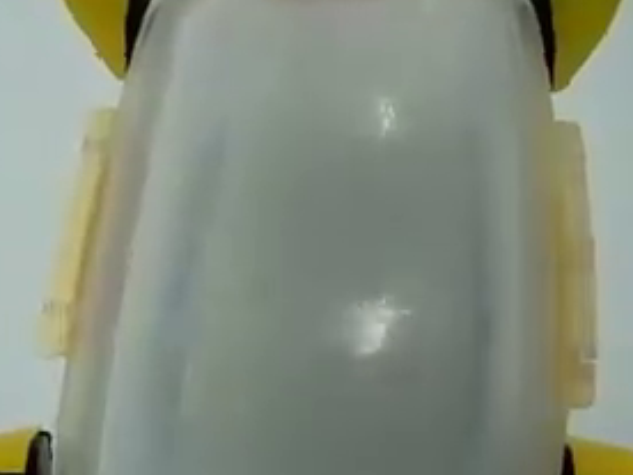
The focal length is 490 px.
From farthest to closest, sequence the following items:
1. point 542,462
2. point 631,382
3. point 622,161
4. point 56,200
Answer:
point 56,200 > point 622,161 > point 631,382 > point 542,462

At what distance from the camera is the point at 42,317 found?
169 millimetres

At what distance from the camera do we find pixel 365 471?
0.087 meters

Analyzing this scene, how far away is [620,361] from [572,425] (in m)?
0.029

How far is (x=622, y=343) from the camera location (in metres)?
0.150

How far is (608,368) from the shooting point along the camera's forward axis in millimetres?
148

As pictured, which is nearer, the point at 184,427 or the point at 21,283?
the point at 184,427

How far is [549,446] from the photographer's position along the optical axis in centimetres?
8.7

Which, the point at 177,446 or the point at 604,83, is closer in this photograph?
the point at 177,446

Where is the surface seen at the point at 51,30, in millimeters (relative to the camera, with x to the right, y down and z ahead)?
(-145, -111, 219)

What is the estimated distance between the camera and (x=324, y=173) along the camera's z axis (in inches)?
4.16

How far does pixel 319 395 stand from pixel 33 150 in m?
0.185

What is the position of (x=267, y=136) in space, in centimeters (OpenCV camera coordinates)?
(-1.1, -2.3, 10.9)

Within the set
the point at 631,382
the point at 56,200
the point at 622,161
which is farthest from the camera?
the point at 56,200

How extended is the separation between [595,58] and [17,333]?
279 mm

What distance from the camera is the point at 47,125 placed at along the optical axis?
0.660ft

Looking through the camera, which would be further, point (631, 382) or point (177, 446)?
point (631, 382)

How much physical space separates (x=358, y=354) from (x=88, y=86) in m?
0.186

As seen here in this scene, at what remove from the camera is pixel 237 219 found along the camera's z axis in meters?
0.105

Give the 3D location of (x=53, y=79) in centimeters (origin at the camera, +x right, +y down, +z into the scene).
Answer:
(-13.2, -7.8, 20.9)

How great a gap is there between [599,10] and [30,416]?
0.233 m

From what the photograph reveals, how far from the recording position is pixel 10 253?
0.185 m

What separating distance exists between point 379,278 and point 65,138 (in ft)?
0.556
